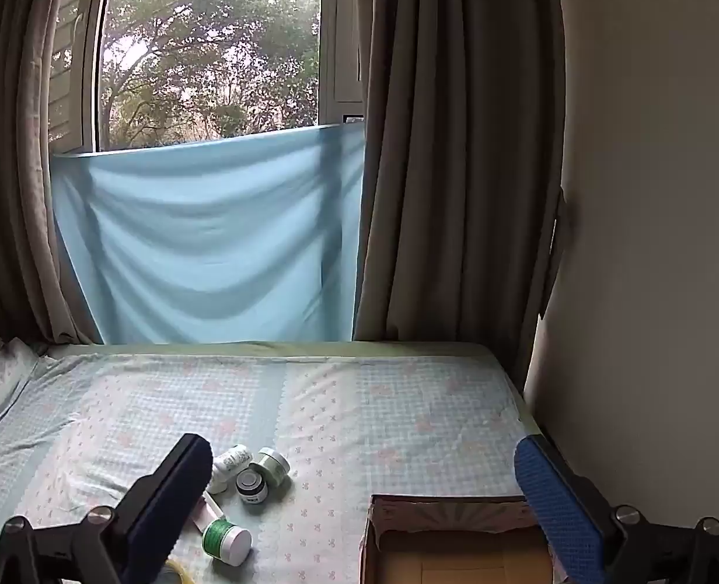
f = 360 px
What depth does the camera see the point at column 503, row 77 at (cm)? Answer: Around 68.8 cm
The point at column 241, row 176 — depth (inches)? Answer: Around 39.4 in
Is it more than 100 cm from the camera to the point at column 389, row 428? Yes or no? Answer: No
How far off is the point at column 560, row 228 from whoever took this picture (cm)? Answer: Around 78.8 cm
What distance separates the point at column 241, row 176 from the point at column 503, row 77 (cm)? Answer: Around 76.6 cm
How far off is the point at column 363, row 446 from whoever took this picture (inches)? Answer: Around 25.5 in
